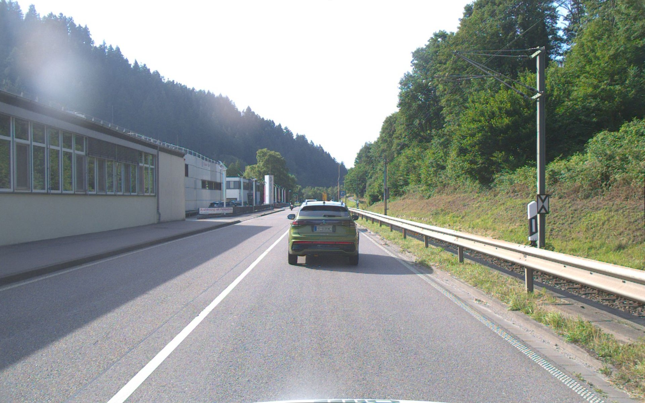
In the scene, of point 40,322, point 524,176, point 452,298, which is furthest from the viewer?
point 524,176

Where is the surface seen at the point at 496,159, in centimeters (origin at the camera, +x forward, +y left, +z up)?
(4320, -1346, 299)

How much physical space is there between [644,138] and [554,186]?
551 centimetres

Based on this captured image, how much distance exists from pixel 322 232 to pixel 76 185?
12.1 meters

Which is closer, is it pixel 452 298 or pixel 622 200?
pixel 452 298

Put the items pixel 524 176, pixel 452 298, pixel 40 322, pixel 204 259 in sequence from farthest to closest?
pixel 524 176 > pixel 204 259 > pixel 452 298 > pixel 40 322

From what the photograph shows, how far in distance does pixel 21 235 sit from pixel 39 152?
2943 mm

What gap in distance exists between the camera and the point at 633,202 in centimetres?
2443

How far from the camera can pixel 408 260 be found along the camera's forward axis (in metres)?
14.6

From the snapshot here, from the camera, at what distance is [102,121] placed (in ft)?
76.5

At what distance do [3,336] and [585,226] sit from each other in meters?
24.1

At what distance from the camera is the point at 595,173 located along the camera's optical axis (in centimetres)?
2817

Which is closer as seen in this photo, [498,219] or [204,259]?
[204,259]

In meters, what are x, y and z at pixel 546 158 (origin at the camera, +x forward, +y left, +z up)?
(43.73, -17.60, 3.08)

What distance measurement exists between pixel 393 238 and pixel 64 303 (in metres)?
14.4

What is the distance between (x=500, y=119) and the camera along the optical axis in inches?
1731

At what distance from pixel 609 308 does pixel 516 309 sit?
116 cm

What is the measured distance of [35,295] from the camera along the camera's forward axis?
8.43 m

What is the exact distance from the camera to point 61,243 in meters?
16.2

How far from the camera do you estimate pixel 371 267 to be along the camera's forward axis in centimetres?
1287

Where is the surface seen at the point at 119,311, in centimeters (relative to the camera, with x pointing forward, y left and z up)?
(734, 282, -146)

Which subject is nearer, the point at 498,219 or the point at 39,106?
the point at 39,106

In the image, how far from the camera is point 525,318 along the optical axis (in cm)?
704
